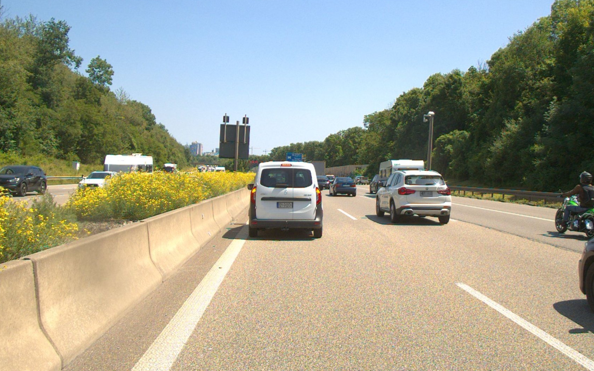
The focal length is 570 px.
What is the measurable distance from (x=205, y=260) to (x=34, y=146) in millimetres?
71257

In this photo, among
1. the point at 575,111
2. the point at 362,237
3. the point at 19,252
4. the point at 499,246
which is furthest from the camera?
the point at 575,111

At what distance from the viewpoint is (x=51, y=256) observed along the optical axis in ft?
15.2

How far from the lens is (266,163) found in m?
13.1

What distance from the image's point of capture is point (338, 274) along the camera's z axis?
29.0 feet

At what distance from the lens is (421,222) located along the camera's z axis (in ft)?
61.6

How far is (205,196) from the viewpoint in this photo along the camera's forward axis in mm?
13832

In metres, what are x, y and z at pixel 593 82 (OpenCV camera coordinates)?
(22.83, -7.58, 43.21)

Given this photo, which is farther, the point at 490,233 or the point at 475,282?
the point at 490,233

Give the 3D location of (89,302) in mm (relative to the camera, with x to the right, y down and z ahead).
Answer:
(-1936, 1042, 5346)

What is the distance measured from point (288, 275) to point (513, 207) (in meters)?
22.3

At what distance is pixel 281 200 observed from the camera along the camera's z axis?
12870 millimetres

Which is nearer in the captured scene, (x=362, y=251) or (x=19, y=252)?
(x=19, y=252)

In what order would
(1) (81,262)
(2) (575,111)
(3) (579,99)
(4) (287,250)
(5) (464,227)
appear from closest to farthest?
(1) (81,262) < (4) (287,250) < (5) (464,227) < (2) (575,111) < (3) (579,99)

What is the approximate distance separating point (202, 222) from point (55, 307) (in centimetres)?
819

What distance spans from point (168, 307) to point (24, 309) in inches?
96.7

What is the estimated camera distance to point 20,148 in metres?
72.8

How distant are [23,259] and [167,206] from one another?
21.5ft

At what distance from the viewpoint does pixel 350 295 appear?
7.26 metres

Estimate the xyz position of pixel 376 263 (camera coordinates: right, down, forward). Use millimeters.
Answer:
(1384, 1301, 9883)

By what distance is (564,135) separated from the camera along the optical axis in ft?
164

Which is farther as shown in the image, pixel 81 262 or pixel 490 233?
pixel 490 233

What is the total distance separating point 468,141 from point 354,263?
222 ft
